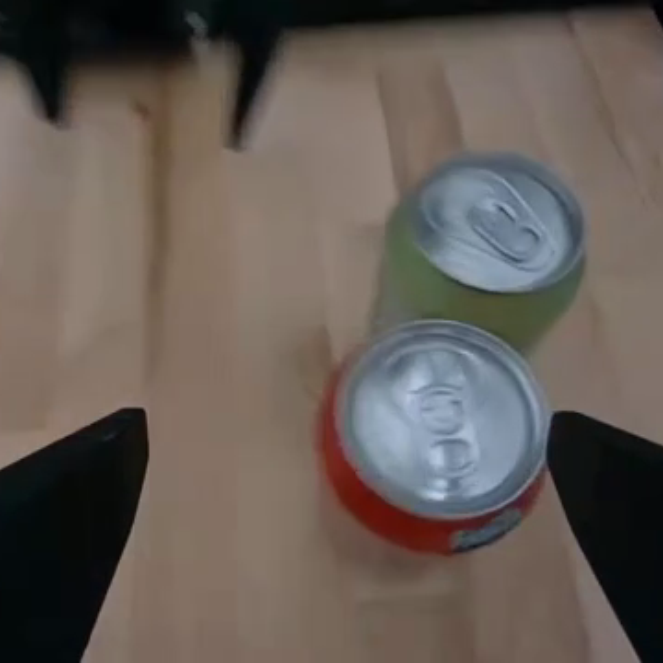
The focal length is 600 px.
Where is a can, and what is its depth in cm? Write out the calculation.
Position in the image: (433, 424)
Edges: (421, 551), (444, 321)
Size in the image = sqrt((444 - 421)**2 + (551 - 321)**2) = 231 px
Actual size ~ 6.3 cm
Distance = focal length * actual size / size in the image = 600 * 6.3 / 231 = 16.4 cm
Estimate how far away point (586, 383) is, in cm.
28.8
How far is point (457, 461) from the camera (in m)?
0.15
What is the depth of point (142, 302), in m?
0.32
